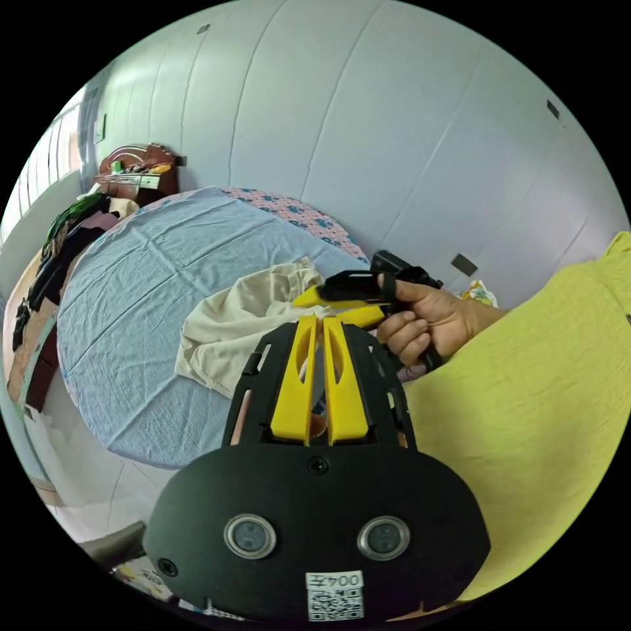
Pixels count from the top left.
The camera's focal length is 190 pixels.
For the spot at pixel (403, 196) versus the spot at pixel (369, 478), closer to the camera is the spot at pixel (369, 478).
Looking through the camera, the spot at pixel (363, 240) is about 136.0 centimeters away.
A straight line from the spot at pixel (306, 215) to the spot at pixel (346, 261) would be 50.8 centimeters long.
The spot at pixel (370, 197) appears at a camera distance of 109.0 centimeters.
